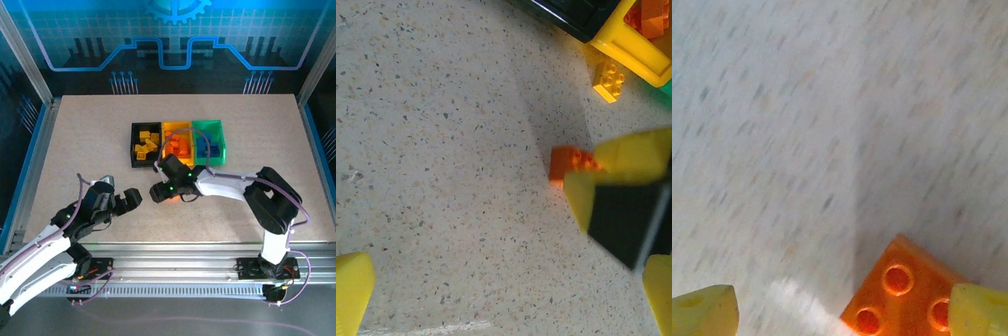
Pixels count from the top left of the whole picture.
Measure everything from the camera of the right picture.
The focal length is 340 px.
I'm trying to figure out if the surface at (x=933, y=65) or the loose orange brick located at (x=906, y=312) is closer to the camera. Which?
The loose orange brick located at (x=906, y=312).
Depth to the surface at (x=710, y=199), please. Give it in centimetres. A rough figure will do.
Roughly 15 centimetres.
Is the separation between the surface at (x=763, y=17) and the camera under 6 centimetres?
No.
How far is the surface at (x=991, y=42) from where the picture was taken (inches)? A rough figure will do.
Roughly 5 inches.
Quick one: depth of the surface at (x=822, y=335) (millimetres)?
Roughly 129 millimetres.
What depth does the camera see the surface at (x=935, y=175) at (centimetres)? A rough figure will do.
Roughly 12 centimetres.
